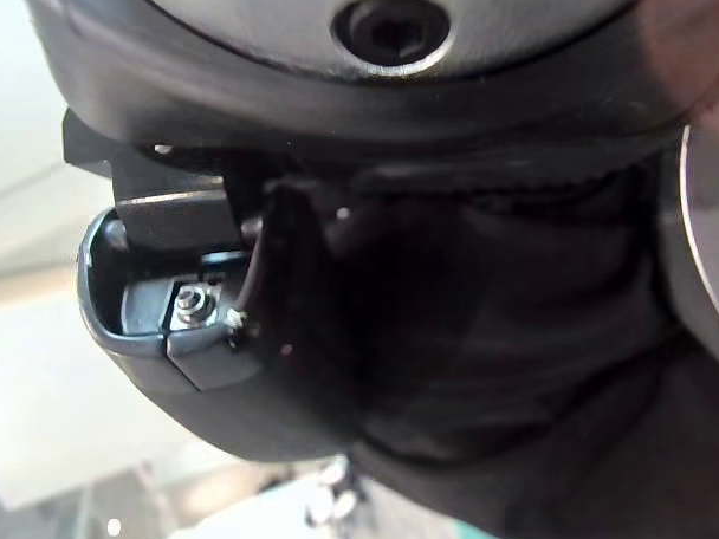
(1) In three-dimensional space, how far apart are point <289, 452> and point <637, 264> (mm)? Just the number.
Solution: 110
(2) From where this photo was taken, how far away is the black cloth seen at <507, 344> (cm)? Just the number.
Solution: 10.1
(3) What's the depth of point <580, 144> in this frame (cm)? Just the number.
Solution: 6.2
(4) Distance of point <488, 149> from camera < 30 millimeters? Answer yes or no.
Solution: no
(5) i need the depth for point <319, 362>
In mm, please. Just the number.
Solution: 87
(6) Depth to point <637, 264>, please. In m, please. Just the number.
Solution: 0.100
